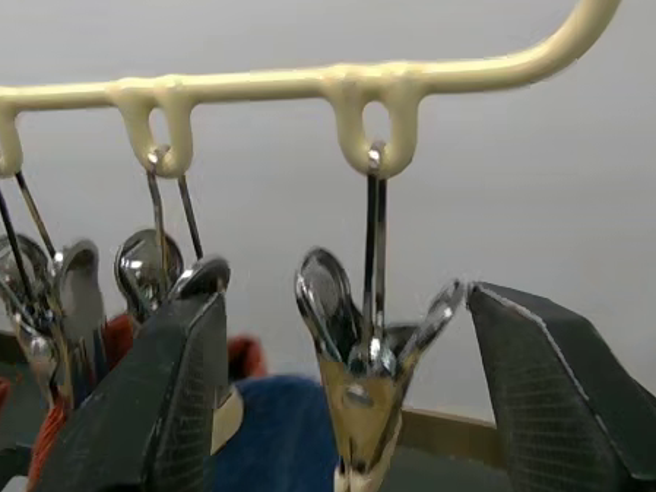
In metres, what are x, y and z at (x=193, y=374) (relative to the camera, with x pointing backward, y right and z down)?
(-0.078, -0.018, 0.018)

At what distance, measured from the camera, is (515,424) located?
3.54 inches

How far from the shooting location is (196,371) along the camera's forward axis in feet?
0.263

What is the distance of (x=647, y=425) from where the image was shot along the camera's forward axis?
0.218ft

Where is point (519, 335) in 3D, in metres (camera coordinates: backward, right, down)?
(-0.087, 0.028, 0.013)

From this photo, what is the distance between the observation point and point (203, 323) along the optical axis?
87 mm

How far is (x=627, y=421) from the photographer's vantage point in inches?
2.63

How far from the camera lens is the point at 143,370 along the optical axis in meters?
0.073

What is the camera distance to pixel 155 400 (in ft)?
0.222

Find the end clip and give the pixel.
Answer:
[364,383]

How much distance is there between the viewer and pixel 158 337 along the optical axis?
0.264ft
